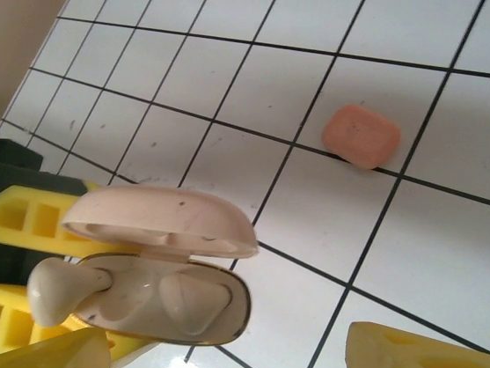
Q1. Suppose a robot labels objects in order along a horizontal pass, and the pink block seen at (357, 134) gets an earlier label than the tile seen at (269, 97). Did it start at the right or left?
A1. right

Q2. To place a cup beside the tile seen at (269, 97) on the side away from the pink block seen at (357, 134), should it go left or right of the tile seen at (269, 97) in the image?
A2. left

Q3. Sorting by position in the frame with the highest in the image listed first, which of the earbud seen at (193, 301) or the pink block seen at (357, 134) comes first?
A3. the pink block

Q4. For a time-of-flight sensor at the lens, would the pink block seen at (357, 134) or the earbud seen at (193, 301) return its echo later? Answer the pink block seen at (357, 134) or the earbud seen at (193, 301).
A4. the pink block

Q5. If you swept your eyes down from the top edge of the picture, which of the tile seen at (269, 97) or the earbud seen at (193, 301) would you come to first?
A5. the tile

